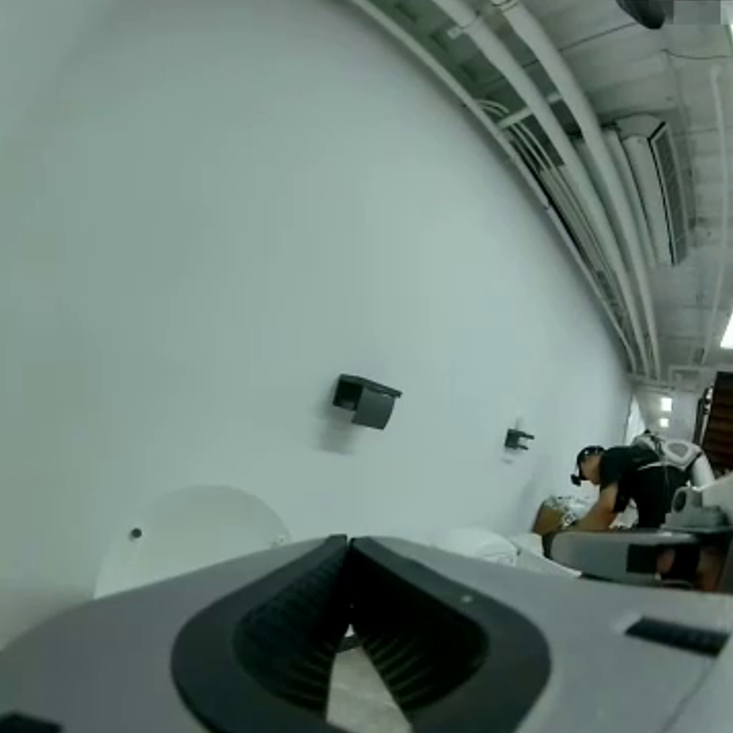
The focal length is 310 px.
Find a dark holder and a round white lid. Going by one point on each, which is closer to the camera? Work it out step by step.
Dark holder: at (366, 401), depth ~ 88.6 cm
Round white lid: at (198, 536), depth ~ 47.1 cm
Comparison: 47.1 < 88.6
Answer: round white lid
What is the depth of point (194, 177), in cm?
63.1
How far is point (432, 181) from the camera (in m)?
1.083
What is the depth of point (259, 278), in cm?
77.0
